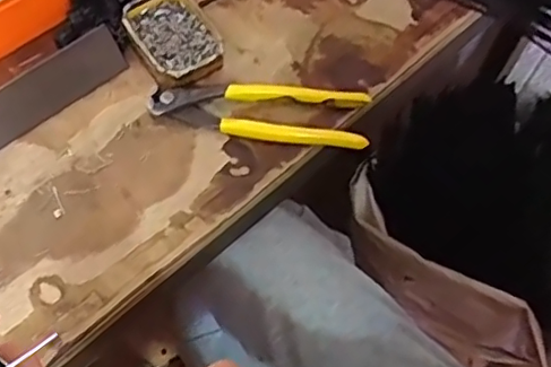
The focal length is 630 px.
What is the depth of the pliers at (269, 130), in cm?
48.6
